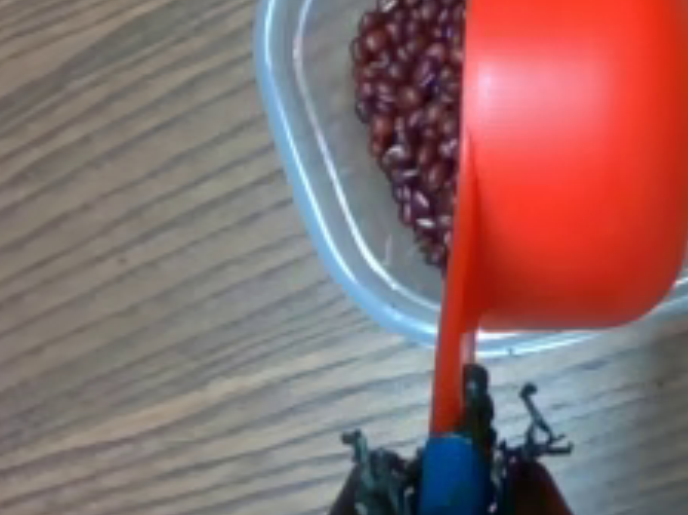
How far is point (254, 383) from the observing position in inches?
12.34

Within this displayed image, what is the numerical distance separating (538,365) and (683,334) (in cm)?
4.2

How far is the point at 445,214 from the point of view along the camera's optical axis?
0.859 feet

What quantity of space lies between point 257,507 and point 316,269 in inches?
2.82

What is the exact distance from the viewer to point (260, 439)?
0.313 meters

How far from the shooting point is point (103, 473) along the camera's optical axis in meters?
0.327

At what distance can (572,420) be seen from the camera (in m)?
0.286

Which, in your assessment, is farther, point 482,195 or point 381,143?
point 381,143

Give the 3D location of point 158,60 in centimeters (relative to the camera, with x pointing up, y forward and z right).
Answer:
(6.4, 32.6, -5.8)

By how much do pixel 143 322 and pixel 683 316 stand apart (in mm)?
163

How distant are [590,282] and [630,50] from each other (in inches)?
0.99

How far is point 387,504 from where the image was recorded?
0.081 m

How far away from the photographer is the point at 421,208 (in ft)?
0.864

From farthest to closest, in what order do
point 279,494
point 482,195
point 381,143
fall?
point 279,494, point 381,143, point 482,195

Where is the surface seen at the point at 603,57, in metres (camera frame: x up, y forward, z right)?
(0.021, 0.100, 0.027)

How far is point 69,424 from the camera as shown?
0.330 metres

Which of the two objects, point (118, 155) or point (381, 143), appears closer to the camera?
point (381, 143)

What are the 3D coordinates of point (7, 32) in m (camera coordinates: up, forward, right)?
(0.075, 0.342, -0.110)

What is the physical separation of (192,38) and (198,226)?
0.197ft

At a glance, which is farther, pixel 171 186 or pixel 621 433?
pixel 171 186

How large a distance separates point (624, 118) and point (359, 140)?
0.163m

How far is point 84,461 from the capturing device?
1.077 feet

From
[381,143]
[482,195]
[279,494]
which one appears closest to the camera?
[482,195]
